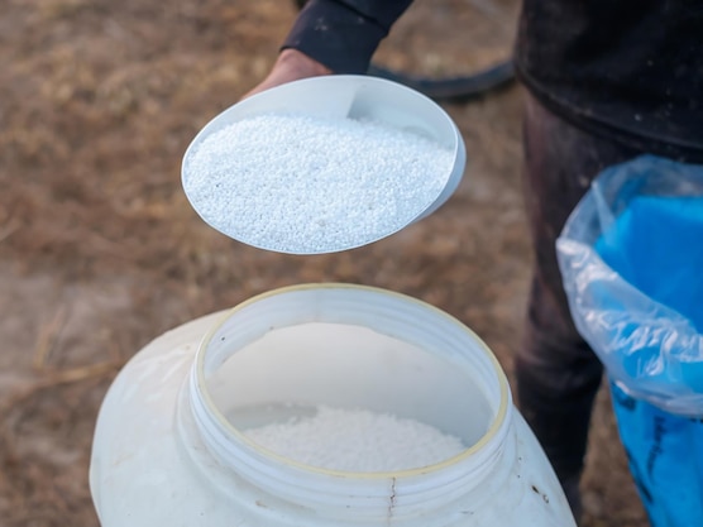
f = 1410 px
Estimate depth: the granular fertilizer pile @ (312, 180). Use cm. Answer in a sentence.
From the viewpoint of this photo, the granular fertilizer pile @ (312, 180) is 117.8 cm away.
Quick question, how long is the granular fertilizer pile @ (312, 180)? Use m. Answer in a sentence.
Physically, the granular fertilizer pile @ (312, 180) is about 0.220 m in length.
